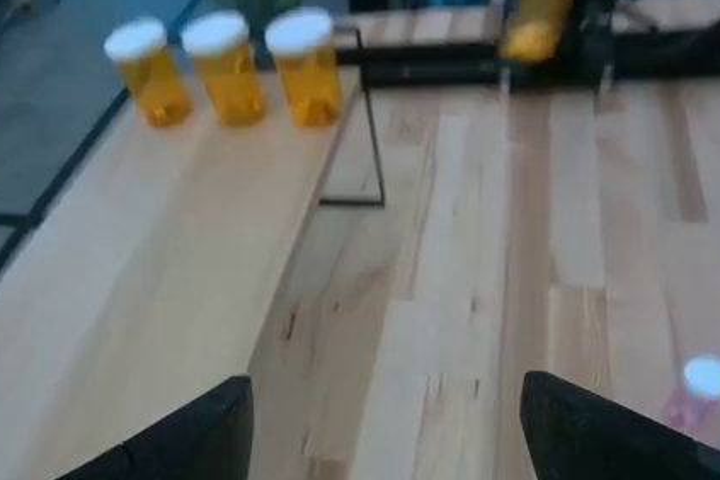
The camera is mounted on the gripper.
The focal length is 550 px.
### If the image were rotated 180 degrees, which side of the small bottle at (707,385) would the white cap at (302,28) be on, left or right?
Right

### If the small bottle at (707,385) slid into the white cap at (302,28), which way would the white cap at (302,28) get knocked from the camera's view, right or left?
Left

